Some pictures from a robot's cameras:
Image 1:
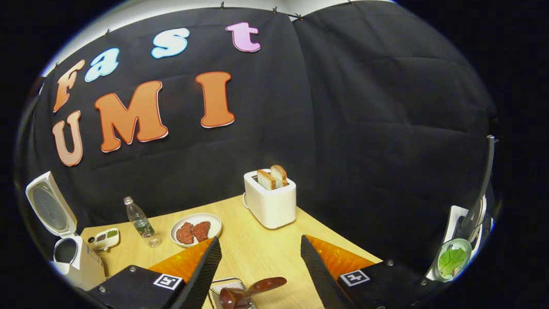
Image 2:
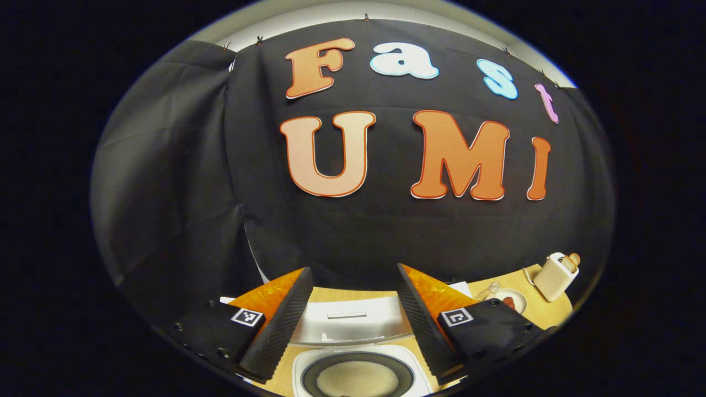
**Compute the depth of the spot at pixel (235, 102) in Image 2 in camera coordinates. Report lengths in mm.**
519

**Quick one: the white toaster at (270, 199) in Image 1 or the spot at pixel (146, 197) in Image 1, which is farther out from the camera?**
spot at pixel (146, 197) in Image 1

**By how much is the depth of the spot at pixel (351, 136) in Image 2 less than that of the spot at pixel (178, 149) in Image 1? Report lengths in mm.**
178

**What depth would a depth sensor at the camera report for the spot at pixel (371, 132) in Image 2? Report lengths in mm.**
498

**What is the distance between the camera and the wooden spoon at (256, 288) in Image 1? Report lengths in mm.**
148

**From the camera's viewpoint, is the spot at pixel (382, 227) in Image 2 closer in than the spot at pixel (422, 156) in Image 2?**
No

